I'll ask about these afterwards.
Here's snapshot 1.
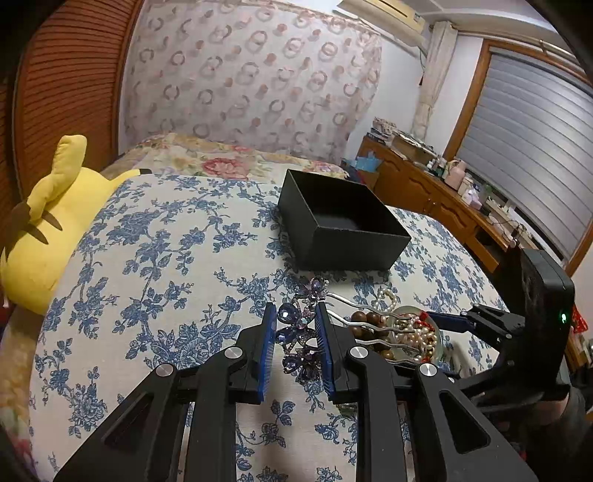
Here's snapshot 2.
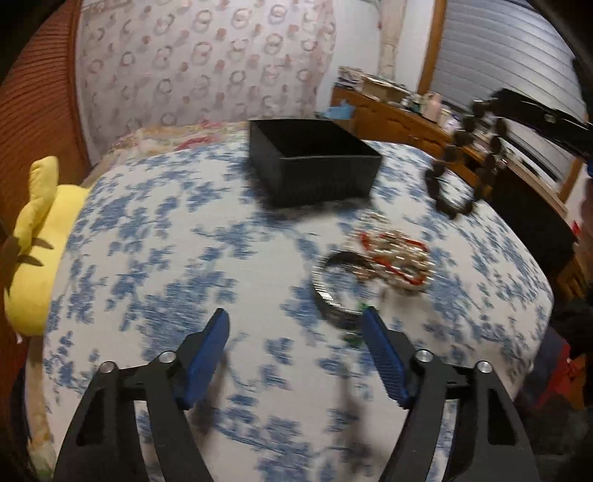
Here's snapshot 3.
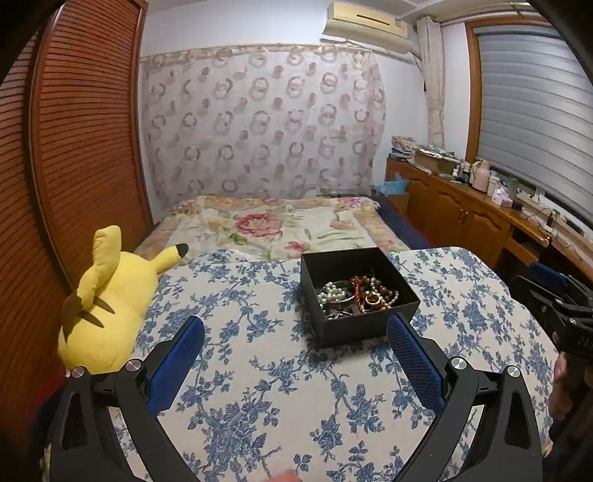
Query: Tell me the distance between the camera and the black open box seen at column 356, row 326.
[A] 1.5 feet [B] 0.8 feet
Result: [B]
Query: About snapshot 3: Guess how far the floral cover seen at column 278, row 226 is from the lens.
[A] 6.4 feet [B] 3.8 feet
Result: [B]
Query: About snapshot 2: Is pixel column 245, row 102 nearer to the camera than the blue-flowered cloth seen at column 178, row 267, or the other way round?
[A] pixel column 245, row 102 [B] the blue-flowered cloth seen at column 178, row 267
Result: [B]
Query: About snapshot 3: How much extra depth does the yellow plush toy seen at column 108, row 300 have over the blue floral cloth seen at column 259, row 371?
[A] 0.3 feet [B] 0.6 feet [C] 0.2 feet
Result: [B]
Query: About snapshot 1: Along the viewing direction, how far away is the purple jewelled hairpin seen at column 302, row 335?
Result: 0.4 feet
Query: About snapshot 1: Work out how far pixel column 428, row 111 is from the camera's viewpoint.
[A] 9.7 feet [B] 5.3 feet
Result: [B]
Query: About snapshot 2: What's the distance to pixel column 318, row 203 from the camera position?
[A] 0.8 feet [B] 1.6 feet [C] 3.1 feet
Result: [A]
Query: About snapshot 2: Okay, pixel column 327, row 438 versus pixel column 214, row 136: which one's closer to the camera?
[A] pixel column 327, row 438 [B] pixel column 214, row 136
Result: [A]
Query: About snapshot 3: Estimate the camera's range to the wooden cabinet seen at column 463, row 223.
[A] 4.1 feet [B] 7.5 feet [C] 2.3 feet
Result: [A]
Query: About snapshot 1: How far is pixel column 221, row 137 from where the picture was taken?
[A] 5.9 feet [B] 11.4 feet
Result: [A]
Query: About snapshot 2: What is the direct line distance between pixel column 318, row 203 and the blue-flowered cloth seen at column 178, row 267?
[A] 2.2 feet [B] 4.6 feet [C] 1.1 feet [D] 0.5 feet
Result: [D]
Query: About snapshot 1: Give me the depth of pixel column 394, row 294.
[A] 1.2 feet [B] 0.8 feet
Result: [B]
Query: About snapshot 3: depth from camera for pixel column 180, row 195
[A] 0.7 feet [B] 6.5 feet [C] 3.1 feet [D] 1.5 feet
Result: [B]
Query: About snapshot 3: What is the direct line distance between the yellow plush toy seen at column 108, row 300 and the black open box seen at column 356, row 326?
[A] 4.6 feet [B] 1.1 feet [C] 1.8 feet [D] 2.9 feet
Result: [C]
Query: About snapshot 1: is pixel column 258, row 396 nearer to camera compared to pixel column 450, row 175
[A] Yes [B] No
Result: [A]
